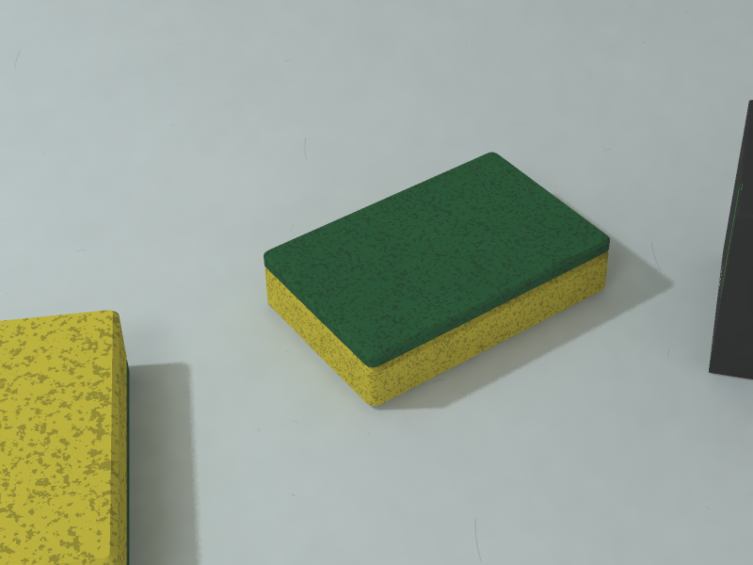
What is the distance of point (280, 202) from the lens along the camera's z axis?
599 mm

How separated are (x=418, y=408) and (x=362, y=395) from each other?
0.065 ft

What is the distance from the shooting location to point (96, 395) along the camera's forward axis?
474 mm

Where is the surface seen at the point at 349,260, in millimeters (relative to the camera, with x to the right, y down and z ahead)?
(-10, -8, 530)

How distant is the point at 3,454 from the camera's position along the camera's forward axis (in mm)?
455

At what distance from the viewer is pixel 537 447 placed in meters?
0.49

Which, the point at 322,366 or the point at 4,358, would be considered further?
the point at 322,366

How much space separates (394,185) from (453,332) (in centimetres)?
11.5

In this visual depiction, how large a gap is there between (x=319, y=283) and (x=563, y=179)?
0.14 metres

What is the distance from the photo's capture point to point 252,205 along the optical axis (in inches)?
23.56

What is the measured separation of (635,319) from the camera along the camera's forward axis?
1.772 ft

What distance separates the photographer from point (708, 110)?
64.4 cm

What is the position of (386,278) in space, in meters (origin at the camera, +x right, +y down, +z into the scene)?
(0.004, -0.002, 0.522)

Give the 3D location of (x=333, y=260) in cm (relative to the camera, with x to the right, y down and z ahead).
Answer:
(-1.6, -0.8, 53.0)

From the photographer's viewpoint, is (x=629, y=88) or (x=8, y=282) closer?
(x=8, y=282)

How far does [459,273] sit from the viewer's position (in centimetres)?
52.3

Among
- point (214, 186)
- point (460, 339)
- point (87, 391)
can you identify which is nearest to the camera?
point (87, 391)

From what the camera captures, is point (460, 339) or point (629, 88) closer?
point (460, 339)

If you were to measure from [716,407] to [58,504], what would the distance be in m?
0.23

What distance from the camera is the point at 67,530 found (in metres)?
0.43

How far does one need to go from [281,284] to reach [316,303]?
0.96 inches

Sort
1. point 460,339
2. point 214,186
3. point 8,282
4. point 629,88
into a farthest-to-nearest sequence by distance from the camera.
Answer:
point 629,88 → point 214,186 → point 8,282 → point 460,339

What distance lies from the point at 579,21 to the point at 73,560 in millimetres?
398
